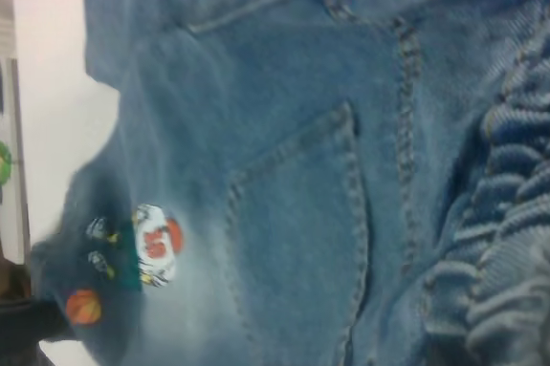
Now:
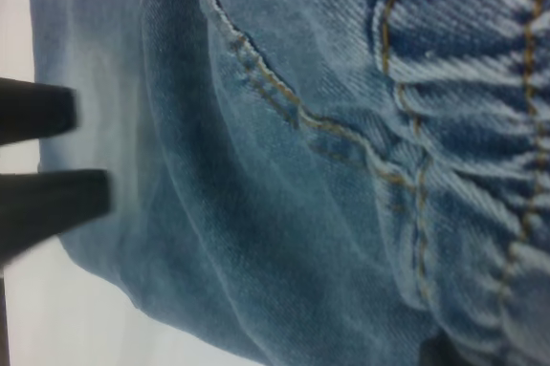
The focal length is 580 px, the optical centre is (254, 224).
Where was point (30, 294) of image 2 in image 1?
[55, 206]
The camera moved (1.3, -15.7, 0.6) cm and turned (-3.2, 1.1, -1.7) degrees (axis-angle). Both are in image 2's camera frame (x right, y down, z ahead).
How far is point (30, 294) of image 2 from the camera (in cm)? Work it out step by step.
Same point in image 1: (55, 206)
Lens distortion: small
Corrected for the turn = (55, 206) rotated by (3.2, -1.1, 1.7) degrees = (43, 167)
Parallax in y = 167 − 294 = -127 px
Pixels from centre = 167 − 224 = -57 px
Depth = (focal length × move down − pixels from centre × move ahead) ÷ parallax = (580 × (-15.7) − (-57) × 0.6) ÷ (-127) = (-9106 − (-34.2)) ÷ (-127) = -9071.8 ÷ (-127) = 71.4 cm
